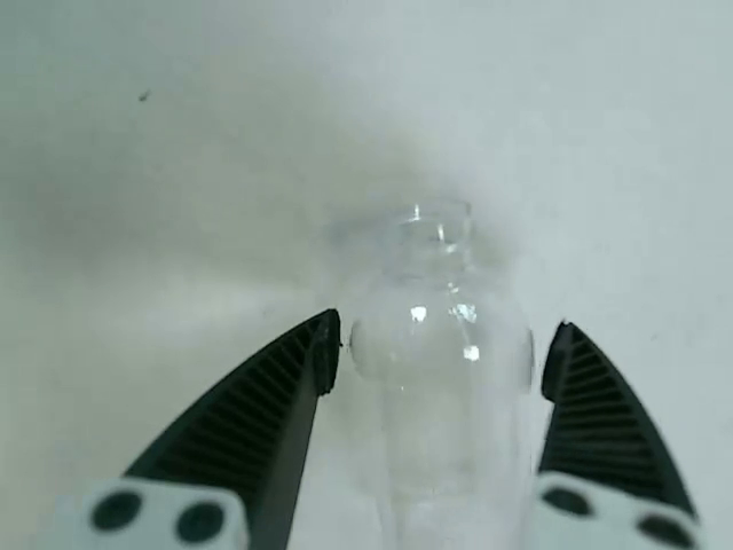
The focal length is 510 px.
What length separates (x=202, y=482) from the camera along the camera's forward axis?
0.08 meters

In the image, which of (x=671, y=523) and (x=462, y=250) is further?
(x=462, y=250)

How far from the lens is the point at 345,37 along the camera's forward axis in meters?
0.12

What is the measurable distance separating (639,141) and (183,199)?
0.392 feet

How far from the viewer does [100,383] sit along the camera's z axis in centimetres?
14.7

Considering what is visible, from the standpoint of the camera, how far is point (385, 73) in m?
0.13

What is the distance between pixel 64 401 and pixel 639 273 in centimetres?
16.8

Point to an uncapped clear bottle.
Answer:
(440, 400)

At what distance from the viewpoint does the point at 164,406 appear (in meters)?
0.15

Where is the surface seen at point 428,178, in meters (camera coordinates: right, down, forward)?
(0.014, -0.026, 0.136)

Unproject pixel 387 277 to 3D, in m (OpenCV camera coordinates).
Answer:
(0.003, 0.001, 0.142)

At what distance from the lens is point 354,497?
17.5cm

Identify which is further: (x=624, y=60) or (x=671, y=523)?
(x=624, y=60)

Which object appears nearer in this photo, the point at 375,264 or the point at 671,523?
the point at 671,523

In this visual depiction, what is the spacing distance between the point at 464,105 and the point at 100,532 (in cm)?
11.5

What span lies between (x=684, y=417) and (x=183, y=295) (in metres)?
0.16

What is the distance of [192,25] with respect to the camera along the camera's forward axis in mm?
119

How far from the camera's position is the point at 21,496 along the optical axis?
157 millimetres
